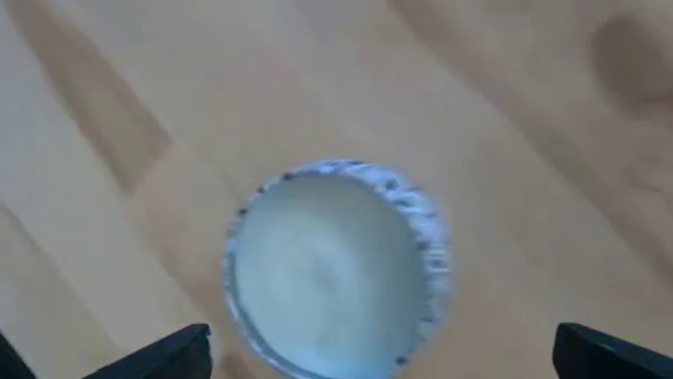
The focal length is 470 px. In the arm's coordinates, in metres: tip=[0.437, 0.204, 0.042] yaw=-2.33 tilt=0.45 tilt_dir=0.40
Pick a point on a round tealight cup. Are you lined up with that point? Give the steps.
Round tealight cup: pixel (337, 282)
Spot straight below the gripper: (410, 322)
Offset right in the picture ≈ -0.022 m
Offset up in the picture ≈ 0.008 m
Picture right, in the arm's axes = (cos(yaw), sin(yaw)) = (cos(-2.33), sin(-2.33)) = (-0.688, -0.725)
Picture up, in the arm's axes = (-sin(yaw), cos(yaw)) = (0.725, -0.688)
Move = offset right × picture right + offset up × picture up = -0.022 × (-0.688, -0.725) + 0.008 × (0.725, -0.688) = (0.021, 0.010) m
New position = tip + move = (0.437, 0.204) + (0.021, 0.010) = (0.458, 0.214) m
Distance to move = √(0.021² + 0.010²) = 0.023 m
Lined up (within 0.02 m)? 0.023 ≥ 0.02, so no
